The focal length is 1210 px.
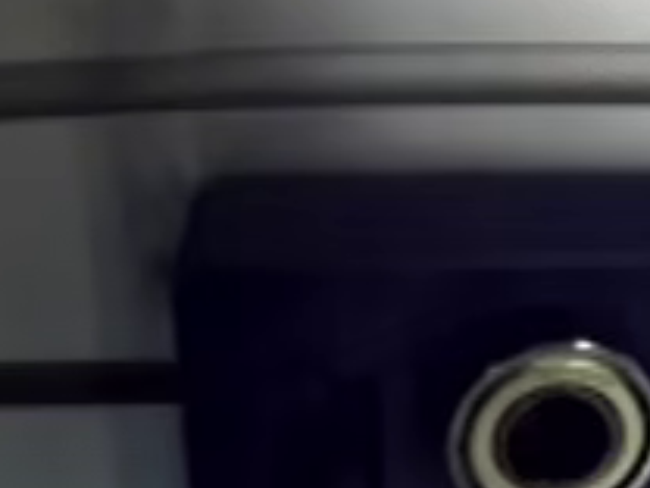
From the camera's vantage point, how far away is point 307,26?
168 millimetres

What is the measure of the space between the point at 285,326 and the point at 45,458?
2.02 inches

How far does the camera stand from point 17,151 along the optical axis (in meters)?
0.176

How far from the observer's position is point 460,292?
179mm

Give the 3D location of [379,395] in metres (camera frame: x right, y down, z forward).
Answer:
(0.008, 0.023, 0.181)

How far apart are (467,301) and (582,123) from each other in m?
0.032

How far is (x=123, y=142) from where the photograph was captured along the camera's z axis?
0.576 feet

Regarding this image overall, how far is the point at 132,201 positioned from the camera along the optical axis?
17.9cm

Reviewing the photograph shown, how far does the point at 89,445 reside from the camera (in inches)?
7.80

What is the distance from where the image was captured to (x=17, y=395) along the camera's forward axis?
197 mm

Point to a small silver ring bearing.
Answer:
(554, 427)

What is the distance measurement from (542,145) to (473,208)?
1.8 cm

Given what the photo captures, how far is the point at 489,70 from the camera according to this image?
17.7 centimetres

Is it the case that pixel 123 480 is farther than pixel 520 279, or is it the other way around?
pixel 123 480

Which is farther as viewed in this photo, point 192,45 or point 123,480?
point 123,480

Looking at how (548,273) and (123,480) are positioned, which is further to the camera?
(123,480)

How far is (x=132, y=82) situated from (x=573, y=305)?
0.074 metres

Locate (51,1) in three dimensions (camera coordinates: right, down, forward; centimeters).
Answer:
(-3.9, -3.5, 16.6)
